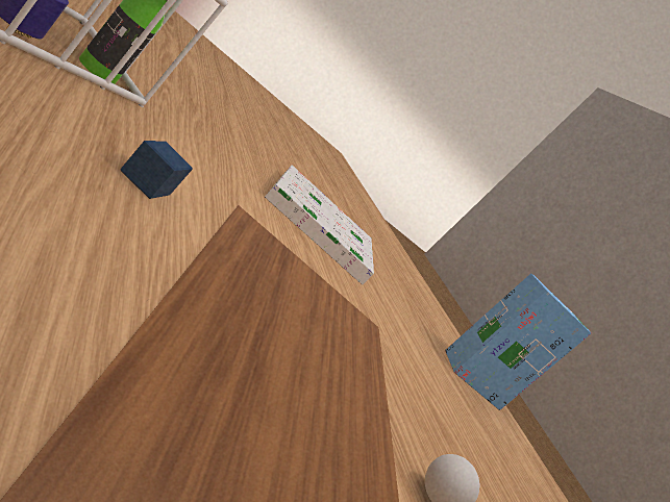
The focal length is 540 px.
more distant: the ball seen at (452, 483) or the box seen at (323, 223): box
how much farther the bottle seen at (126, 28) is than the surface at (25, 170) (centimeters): 20.6
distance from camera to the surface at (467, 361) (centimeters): 75.3
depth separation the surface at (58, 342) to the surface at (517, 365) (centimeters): 48.2
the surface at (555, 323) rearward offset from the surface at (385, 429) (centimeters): 26.9
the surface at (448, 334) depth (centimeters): 90.4
